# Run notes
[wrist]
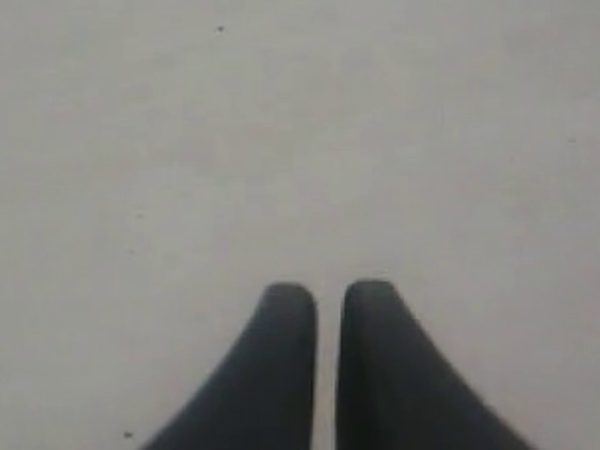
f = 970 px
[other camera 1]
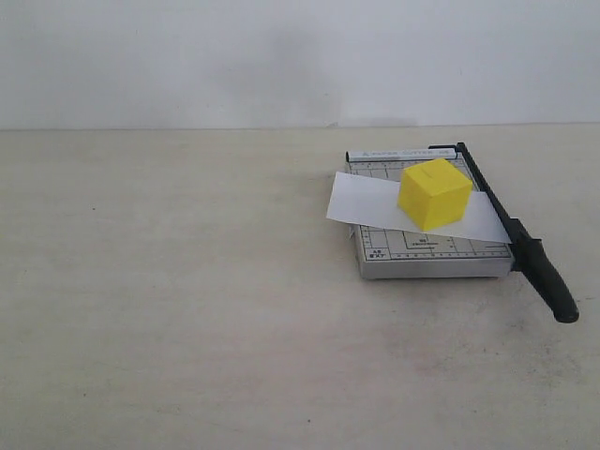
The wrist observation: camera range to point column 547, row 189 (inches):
14
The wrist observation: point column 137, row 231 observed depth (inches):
15
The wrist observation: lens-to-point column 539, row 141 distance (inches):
15
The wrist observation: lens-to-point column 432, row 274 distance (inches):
13
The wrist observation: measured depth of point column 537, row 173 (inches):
14
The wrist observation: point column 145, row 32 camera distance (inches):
19
